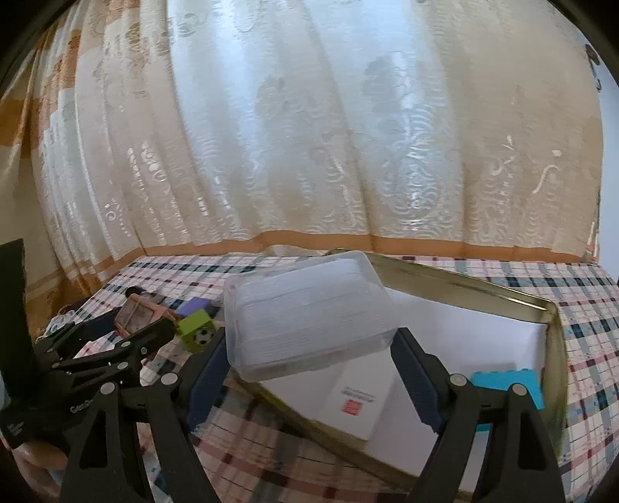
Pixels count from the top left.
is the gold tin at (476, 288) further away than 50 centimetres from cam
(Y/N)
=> N
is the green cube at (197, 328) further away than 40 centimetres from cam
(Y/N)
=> N
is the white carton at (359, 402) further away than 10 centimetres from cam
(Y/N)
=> Y
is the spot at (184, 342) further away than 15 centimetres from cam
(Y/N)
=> Y
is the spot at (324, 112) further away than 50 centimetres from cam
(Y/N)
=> N
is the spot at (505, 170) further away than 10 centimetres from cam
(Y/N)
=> Y
